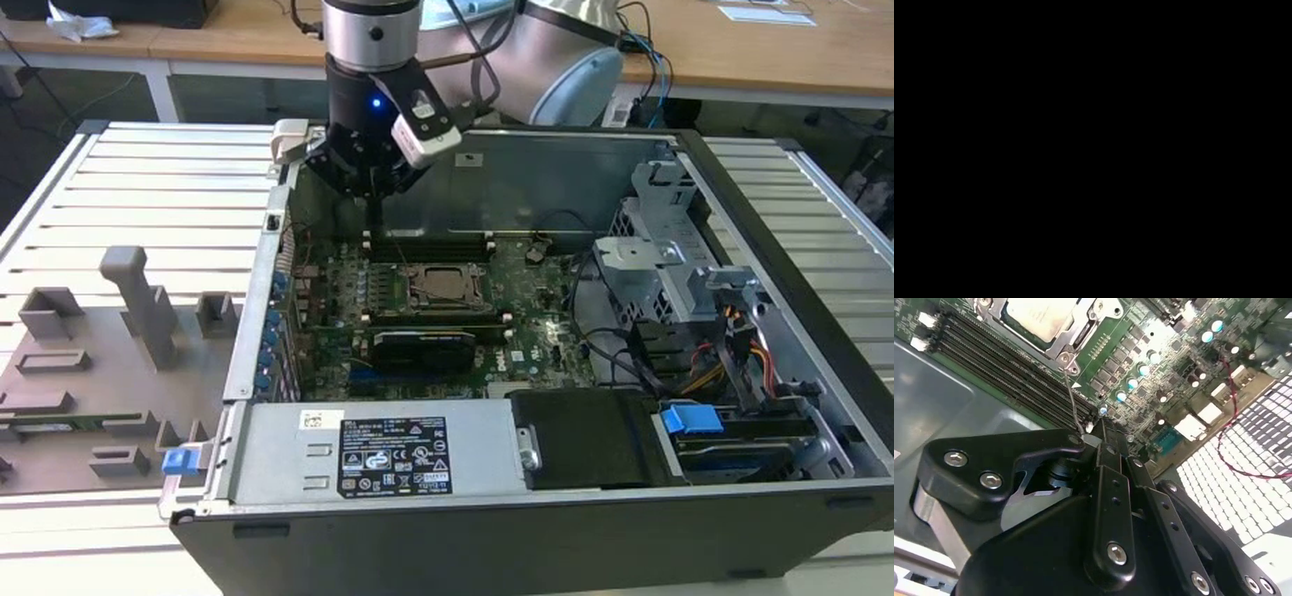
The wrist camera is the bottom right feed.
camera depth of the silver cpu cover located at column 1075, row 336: 0.19 m.
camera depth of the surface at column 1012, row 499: 0.09 m.
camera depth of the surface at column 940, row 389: 0.21 m.
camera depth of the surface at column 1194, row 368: 0.20 m.
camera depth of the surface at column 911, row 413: 0.22 m.
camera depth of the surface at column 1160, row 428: 0.24 m.
